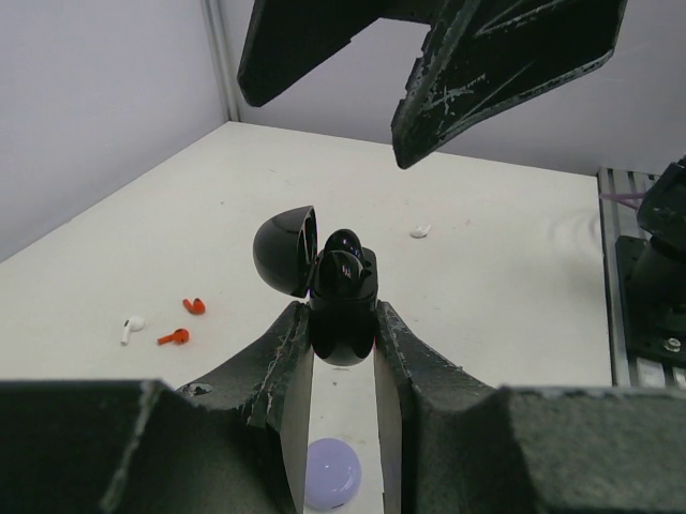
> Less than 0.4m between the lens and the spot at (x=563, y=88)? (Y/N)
N
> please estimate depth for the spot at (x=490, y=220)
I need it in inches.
22.8in
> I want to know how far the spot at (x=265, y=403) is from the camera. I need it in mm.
67mm
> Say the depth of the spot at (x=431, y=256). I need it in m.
0.520m
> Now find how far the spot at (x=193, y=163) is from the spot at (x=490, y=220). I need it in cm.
50.6cm
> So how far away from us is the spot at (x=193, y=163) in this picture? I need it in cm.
73.7cm
